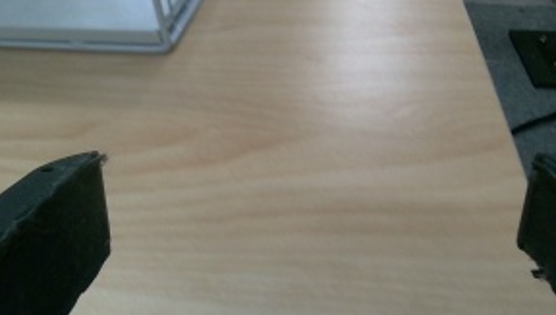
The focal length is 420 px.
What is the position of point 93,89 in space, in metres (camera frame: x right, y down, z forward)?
(-0.104, -0.038, 0.234)

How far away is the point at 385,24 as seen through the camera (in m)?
0.265

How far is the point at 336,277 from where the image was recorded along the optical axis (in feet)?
0.498

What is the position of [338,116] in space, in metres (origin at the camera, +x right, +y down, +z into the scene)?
(0.030, -0.020, 0.208)

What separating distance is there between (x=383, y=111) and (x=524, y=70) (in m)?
1.466

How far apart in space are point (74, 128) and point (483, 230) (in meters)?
0.194

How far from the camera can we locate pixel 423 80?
0.224m

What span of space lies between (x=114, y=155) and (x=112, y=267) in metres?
0.060

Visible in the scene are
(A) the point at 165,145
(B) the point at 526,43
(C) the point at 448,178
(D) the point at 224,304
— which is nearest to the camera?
(D) the point at 224,304

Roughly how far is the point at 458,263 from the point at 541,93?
1433 millimetres

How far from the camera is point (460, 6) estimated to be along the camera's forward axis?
0.275 metres

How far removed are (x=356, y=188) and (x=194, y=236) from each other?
69 mm

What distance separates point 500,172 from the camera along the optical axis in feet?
0.588

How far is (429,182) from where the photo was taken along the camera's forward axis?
0.584 feet

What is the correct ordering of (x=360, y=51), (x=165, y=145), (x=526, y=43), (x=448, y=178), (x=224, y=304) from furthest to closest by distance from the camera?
(x=526, y=43), (x=360, y=51), (x=165, y=145), (x=448, y=178), (x=224, y=304)

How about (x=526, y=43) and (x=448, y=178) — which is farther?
(x=526, y=43)

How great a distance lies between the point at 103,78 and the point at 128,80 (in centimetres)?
1.6

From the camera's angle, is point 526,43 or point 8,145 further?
point 526,43

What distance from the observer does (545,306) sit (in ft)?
0.462

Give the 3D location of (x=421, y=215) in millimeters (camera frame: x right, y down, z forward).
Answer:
(57, 23, 167)

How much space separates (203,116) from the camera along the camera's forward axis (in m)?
0.213

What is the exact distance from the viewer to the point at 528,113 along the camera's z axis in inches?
50.43

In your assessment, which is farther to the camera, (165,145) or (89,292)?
(165,145)
